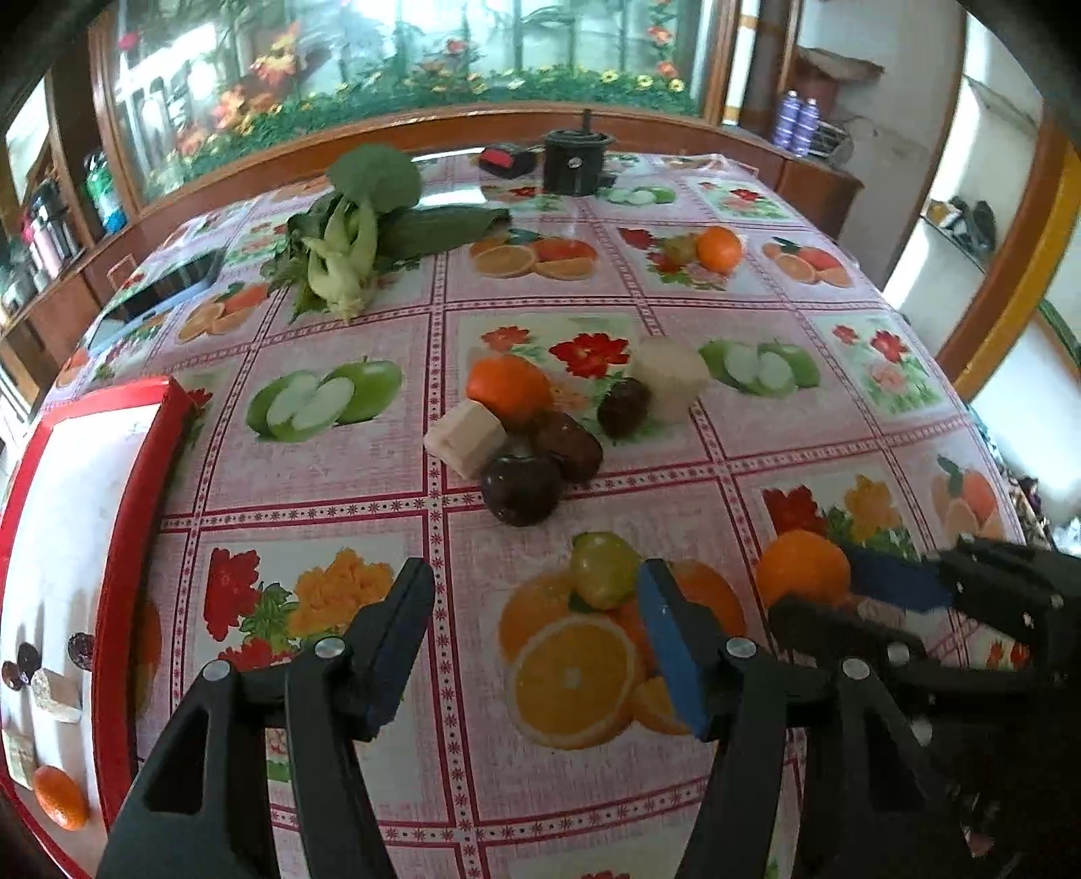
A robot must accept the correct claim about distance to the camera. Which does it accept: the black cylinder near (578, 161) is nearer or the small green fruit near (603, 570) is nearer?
The small green fruit is nearer.
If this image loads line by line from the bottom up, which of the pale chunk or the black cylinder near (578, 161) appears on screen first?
The pale chunk.
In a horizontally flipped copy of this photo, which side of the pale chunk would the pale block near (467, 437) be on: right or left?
Right.
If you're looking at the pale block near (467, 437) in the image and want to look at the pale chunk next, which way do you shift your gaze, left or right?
Right.
